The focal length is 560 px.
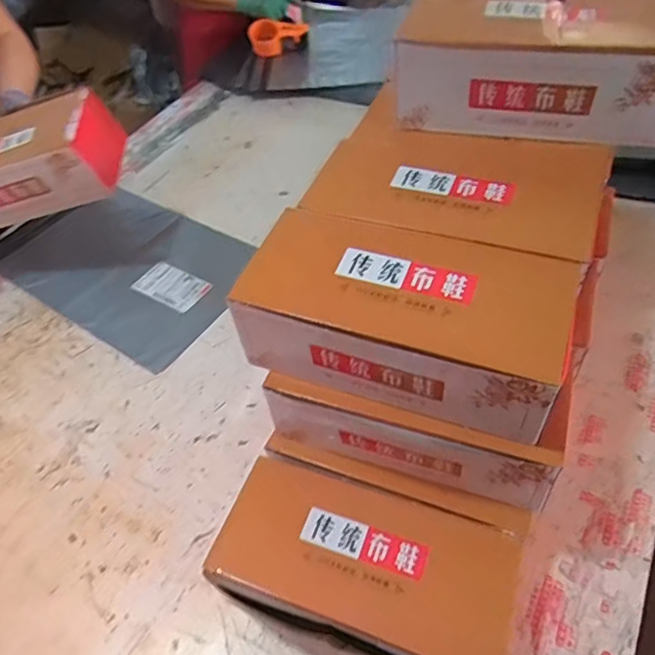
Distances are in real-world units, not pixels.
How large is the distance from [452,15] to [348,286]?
1.267 feet

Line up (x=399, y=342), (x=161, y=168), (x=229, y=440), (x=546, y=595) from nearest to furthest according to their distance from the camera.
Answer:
(x=399, y=342)
(x=546, y=595)
(x=229, y=440)
(x=161, y=168)

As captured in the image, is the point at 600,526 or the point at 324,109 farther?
the point at 324,109

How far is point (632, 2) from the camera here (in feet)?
1.876

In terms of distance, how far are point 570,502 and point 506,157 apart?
1.406ft

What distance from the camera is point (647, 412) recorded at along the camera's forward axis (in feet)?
2.496

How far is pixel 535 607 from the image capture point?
2.036 feet

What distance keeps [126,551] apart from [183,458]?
0.135 metres

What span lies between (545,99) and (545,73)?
0.025 metres

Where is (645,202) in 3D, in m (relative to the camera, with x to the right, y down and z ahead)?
(0.568, -0.224, 1.009)

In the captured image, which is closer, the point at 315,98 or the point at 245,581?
the point at 245,581

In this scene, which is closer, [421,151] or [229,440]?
[421,151]

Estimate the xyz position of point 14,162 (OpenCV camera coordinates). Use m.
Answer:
(-0.476, -0.250, 0.859)

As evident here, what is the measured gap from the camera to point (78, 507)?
2.416 ft

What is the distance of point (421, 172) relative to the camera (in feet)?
2.016

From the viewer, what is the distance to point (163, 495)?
745mm

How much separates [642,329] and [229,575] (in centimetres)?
67.6

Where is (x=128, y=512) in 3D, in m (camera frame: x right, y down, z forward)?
(-0.258, 0.239, 0.731)

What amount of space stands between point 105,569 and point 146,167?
0.874 m

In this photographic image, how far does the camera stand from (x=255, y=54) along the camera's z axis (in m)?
1.435

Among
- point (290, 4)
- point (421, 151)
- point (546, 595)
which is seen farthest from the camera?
point (290, 4)

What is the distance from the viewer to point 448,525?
1.921ft

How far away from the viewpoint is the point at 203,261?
1014 mm
